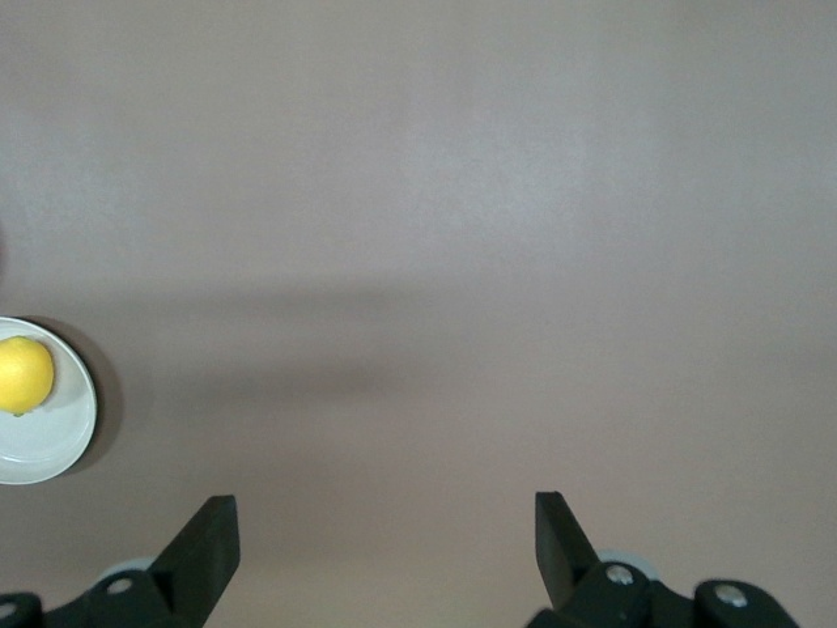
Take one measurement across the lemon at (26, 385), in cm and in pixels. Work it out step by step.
Physical span ≈ 8.2 cm
Edge pixels: (26, 338), (26, 411)
Span in pixels = 411 - 338 = 73 px
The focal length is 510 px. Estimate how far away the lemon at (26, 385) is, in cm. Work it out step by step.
Depth = focal length * physical span / span in pixels = 510 * 8.2 / 73 = 57.3 cm
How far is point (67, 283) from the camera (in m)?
0.569
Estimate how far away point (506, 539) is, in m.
0.620
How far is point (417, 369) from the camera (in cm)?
58.5
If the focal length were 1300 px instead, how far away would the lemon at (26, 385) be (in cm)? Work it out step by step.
Depth = focal length * physical span / span in pixels = 1300 * 8.2 / 73 = 146.0 cm
